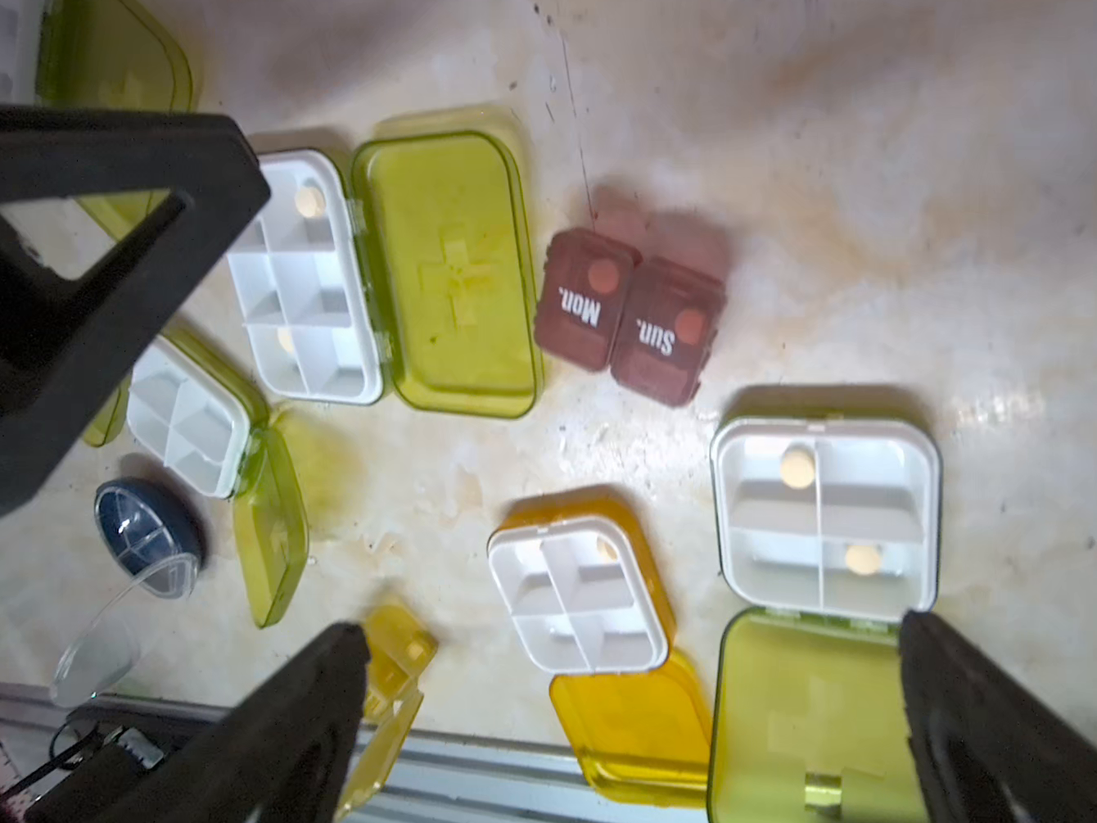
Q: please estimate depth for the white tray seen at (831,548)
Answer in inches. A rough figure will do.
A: Close to 7 inches.
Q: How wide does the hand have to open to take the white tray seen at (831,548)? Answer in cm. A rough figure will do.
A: 7 centimeters
